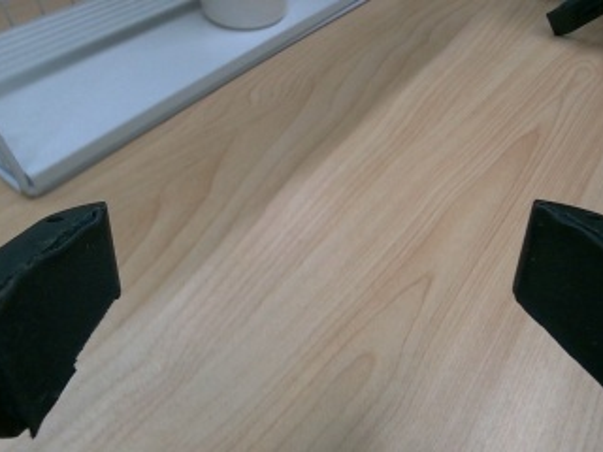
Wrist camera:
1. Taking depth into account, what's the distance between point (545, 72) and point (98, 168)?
Looks like 32.3 centimetres.
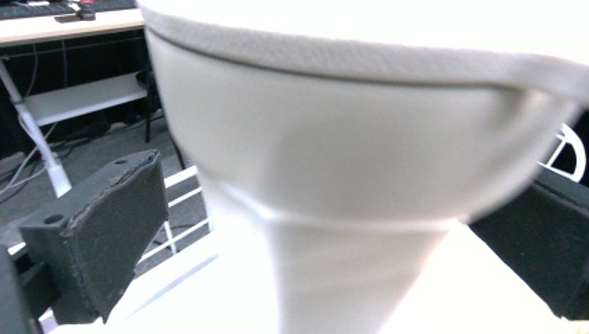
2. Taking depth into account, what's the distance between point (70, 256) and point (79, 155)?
Looks like 201.8 centimetres.
